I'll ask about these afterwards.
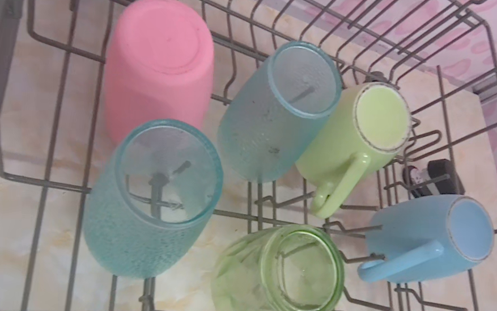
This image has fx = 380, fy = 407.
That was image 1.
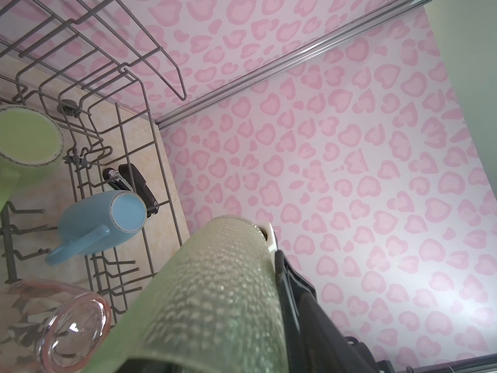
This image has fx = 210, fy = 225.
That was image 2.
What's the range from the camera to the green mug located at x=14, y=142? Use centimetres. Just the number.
18.8
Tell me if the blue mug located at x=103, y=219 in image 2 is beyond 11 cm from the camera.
yes
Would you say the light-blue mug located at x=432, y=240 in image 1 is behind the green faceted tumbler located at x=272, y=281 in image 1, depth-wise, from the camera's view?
yes
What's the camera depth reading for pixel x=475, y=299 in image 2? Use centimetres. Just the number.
64.8
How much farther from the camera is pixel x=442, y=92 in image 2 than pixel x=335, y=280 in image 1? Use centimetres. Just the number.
39.6
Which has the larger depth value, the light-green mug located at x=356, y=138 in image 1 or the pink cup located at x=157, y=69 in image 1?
light-green mug
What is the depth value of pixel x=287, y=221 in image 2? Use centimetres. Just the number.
73.8
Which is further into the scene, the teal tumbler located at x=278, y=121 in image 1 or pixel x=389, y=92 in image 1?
pixel x=389, y=92 in image 1
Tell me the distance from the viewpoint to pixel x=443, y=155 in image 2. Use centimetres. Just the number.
65.9
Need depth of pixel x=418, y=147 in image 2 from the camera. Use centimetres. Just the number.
66.9
